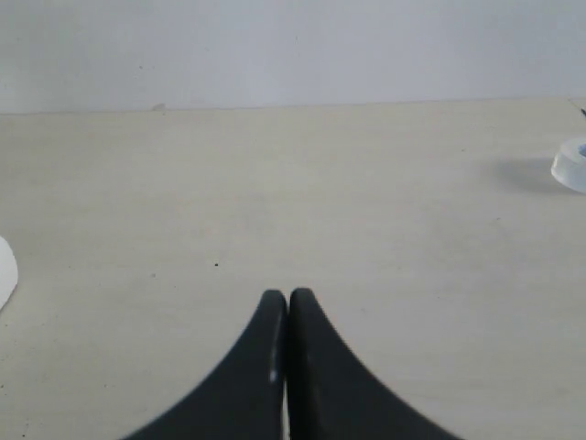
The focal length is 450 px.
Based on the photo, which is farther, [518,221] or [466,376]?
[518,221]

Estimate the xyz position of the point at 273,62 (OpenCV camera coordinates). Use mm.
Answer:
(-26, -190, 627)

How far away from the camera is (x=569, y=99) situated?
2.092 feet

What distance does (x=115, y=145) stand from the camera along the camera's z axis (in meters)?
0.593

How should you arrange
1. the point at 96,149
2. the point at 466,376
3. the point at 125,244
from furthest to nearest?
the point at 96,149 → the point at 125,244 → the point at 466,376

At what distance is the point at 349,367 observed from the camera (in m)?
0.080

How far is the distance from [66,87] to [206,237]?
1.328ft

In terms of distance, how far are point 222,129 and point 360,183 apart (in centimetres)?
22.6

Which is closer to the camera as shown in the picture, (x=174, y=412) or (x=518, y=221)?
(x=174, y=412)

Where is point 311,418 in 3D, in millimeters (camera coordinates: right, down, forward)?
(3, 31, 65)

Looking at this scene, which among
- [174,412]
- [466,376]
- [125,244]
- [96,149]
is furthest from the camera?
[96,149]

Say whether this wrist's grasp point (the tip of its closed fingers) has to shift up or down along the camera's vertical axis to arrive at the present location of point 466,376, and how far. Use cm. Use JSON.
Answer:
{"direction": "down", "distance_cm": 8.1}

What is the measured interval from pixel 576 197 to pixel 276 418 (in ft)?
1.563

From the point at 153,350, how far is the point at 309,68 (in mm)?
441

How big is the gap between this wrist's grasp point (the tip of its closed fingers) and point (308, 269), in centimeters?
26.2

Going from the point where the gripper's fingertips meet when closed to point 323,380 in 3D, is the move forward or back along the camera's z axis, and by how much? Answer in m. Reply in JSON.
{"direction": "back", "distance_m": 0.045}

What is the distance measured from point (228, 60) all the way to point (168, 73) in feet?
0.298

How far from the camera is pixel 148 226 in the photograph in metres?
0.440

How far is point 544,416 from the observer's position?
26.7cm

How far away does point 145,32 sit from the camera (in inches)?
24.25

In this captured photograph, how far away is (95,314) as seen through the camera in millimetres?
349

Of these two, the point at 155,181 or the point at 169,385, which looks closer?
the point at 169,385

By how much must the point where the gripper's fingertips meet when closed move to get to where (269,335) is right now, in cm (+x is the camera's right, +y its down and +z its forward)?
(-0.4, -0.5, -3.0)

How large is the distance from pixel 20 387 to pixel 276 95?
1.558ft

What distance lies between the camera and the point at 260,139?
58.6 cm

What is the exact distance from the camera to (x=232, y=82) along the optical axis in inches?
25.46

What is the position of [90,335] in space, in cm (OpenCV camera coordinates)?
(-14.7, 9.9, 33.2)
